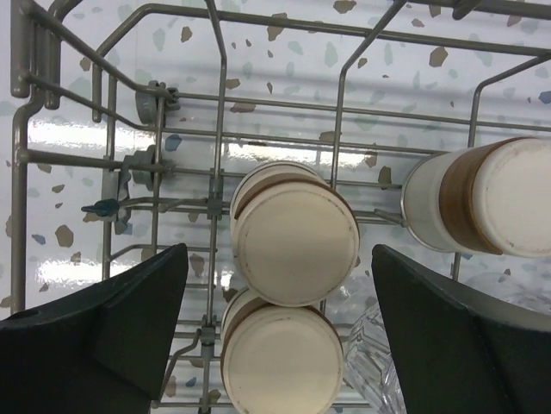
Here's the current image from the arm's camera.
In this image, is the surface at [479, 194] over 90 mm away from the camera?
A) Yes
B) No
A) Yes
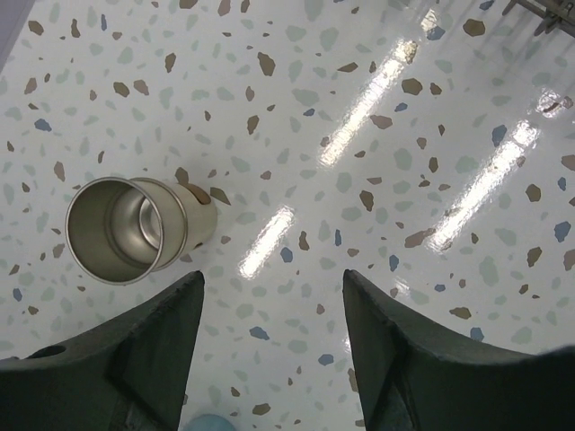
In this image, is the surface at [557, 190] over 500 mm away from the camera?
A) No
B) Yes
A) No
